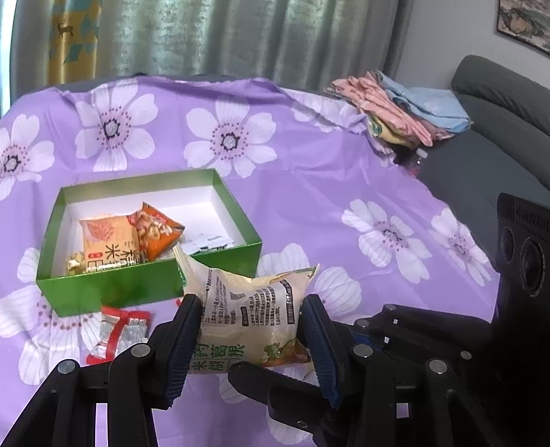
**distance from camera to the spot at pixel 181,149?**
0.585m

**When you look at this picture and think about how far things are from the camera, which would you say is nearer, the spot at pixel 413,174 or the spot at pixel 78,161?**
The spot at pixel 78,161

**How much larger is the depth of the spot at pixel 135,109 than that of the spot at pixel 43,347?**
0.333m

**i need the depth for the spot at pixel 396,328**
0.122m

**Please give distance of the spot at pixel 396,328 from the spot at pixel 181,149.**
0.594m

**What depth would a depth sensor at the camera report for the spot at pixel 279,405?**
0.081m

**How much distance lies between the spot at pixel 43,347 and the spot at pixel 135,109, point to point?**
0.534m

